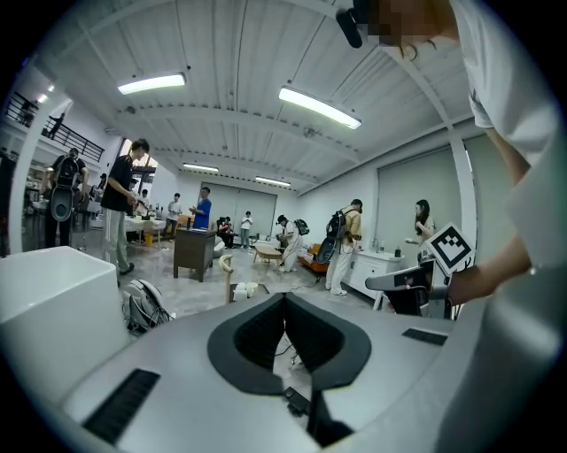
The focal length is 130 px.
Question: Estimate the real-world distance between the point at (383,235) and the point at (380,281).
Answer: 2.72 m

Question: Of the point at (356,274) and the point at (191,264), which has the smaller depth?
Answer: the point at (191,264)

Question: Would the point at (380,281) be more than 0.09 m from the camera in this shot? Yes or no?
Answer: yes

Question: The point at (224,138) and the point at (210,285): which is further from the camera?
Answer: the point at (224,138)

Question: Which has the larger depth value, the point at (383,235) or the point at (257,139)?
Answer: the point at (257,139)

